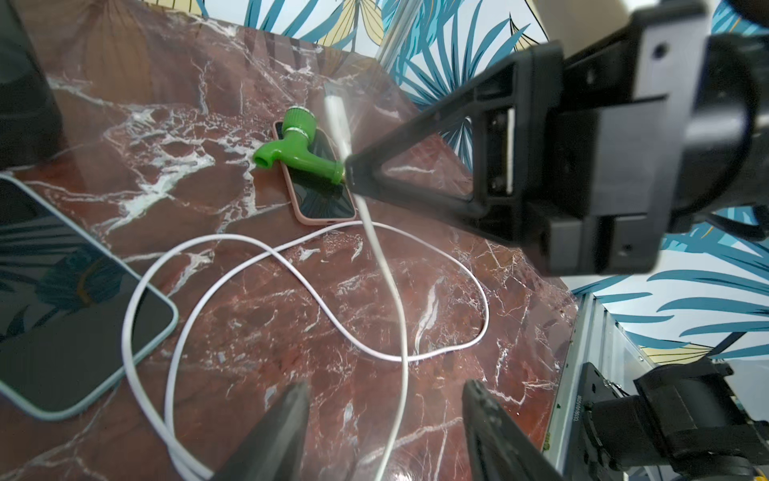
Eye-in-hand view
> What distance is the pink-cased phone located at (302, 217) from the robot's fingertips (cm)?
The gap is 22.6 cm.
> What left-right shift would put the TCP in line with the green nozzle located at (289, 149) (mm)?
106 mm to the left or so.
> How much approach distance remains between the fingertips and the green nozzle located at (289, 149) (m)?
Close to 0.252 m.
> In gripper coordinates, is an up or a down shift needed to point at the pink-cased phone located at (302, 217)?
It's down.
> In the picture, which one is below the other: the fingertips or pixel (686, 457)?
In the picture, pixel (686, 457) is below the fingertips.
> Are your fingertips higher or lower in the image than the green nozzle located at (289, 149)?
The fingertips are lower in the image.
